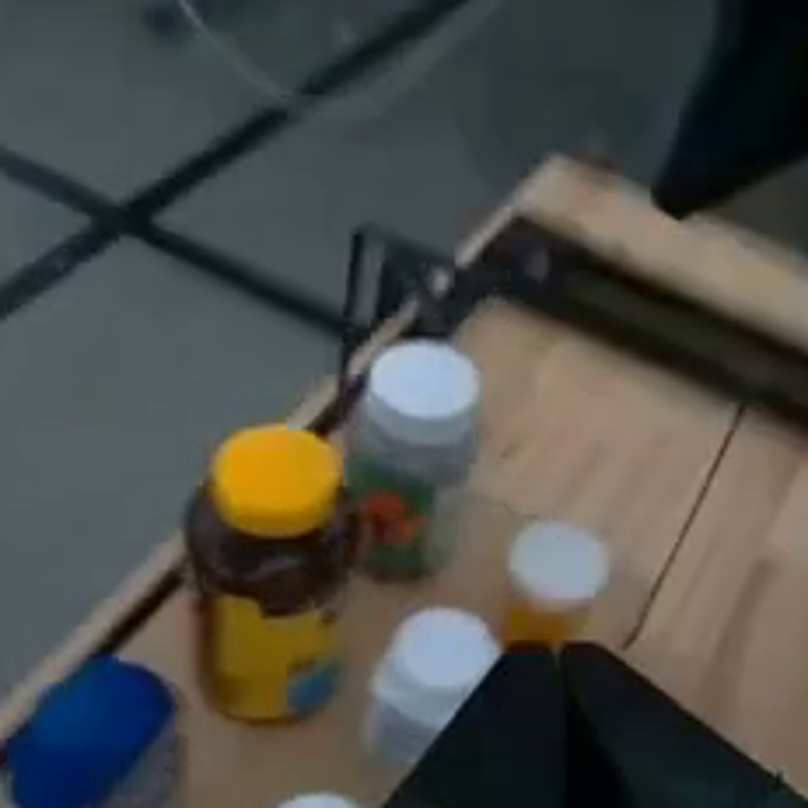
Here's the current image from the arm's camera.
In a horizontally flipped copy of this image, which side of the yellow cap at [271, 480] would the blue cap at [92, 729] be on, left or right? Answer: Right
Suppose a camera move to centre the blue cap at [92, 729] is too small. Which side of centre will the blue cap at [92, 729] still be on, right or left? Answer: Left
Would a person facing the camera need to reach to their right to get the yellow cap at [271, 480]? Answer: Yes
